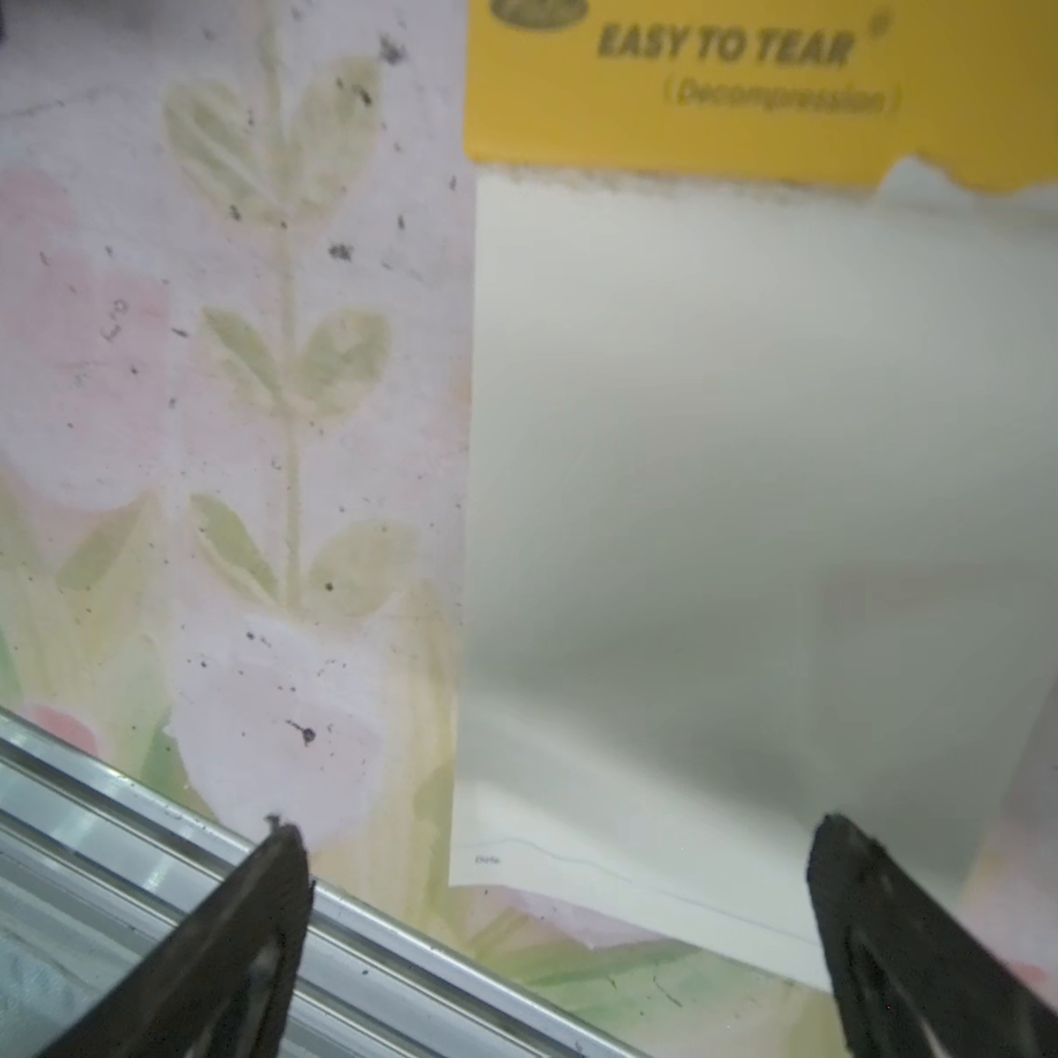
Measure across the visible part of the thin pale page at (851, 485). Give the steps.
Actual size ≈ 13.9 cm
Edge pixels: (817, 984), (871, 204)
Apparent size = √((871 − 817)² + (984 − 204)²) = 782 px
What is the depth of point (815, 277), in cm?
8.2
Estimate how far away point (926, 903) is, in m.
0.074
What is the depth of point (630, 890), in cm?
12.9
